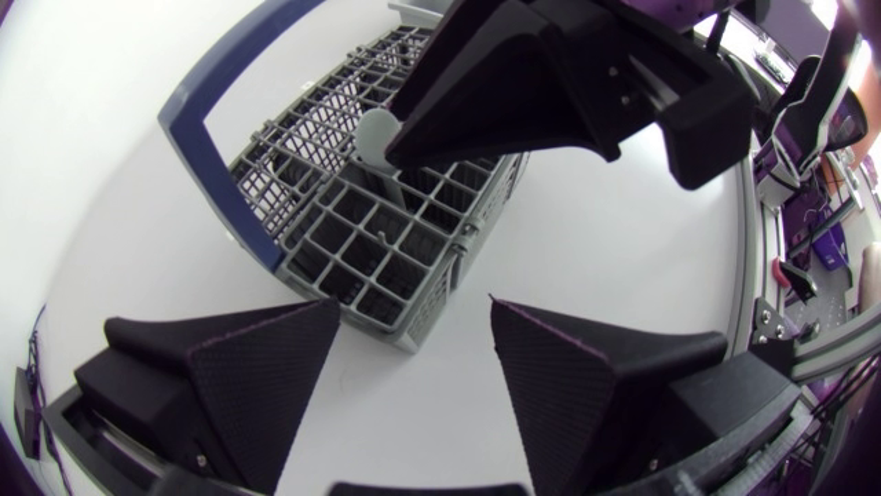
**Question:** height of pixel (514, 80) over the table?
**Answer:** Around 18.8 centimetres.

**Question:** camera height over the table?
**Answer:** Around 24.4 centimetres.

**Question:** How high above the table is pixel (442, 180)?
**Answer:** Around 12.2 centimetres.

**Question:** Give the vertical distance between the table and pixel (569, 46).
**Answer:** Around 20.9 centimetres.

